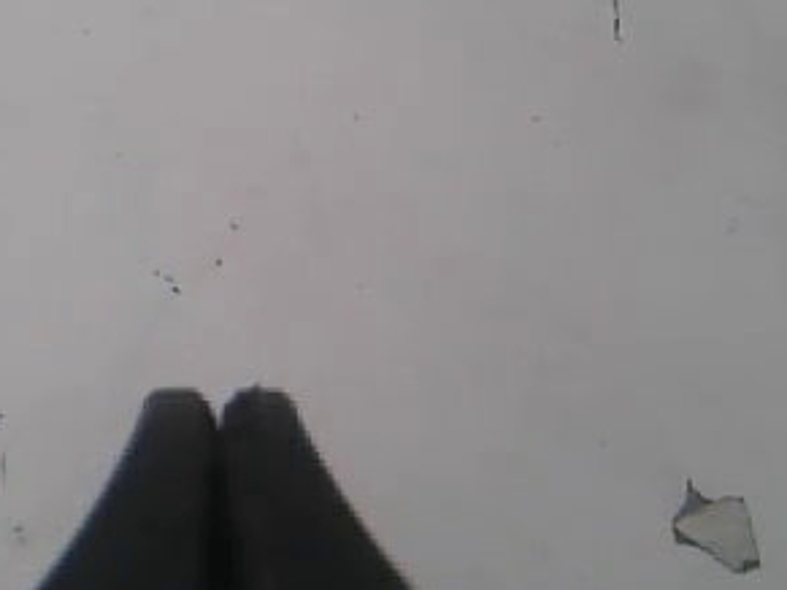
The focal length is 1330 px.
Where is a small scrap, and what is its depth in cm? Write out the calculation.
Position in the image: (718, 529)
Edge pixels: (679, 511), (756, 543)
Apparent size = sqrt((756 - 679)**2 + (543 - 511)**2) = 83 px
Physical size ~ 1.8 cm
Distance = focal length * physical size / apparent size = 1330 * 1.8 / 83 = 28.8 cm
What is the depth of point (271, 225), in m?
0.343
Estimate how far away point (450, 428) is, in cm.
30.5
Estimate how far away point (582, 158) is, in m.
0.396
